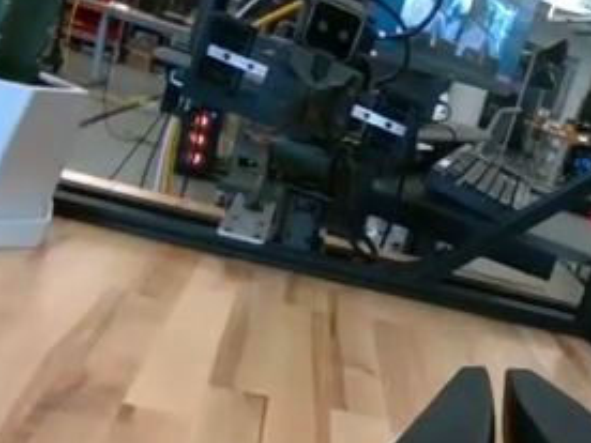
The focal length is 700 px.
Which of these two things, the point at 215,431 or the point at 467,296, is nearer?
the point at 215,431

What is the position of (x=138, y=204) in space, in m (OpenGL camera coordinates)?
(-0.135, 0.014, -0.656)

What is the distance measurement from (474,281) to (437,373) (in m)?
0.21

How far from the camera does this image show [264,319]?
49.9 centimetres

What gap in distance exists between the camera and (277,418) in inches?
15.46

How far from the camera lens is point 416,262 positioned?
689mm

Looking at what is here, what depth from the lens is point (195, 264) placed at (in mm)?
558

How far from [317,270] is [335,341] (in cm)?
12.9

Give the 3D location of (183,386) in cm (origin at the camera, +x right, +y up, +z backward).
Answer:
(-6.1, -9.3, -40.3)

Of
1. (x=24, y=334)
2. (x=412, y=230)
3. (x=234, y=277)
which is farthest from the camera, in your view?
(x=412, y=230)

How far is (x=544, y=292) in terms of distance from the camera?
70.7 centimetres

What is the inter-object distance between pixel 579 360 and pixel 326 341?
23.5cm

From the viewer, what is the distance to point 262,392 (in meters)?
0.41

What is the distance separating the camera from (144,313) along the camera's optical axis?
1.542 ft

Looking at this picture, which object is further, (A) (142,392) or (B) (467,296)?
(B) (467,296)

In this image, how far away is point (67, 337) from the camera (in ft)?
1.40

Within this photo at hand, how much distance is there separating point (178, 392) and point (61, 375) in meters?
0.06

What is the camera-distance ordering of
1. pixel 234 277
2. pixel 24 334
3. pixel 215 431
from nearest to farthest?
pixel 215 431 < pixel 24 334 < pixel 234 277

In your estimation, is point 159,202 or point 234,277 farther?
point 159,202

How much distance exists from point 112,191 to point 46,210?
82mm

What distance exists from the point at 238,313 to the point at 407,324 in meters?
0.14

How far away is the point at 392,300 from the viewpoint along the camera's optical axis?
585mm

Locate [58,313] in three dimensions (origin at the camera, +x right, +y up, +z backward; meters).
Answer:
(-0.138, -0.056, -0.448)
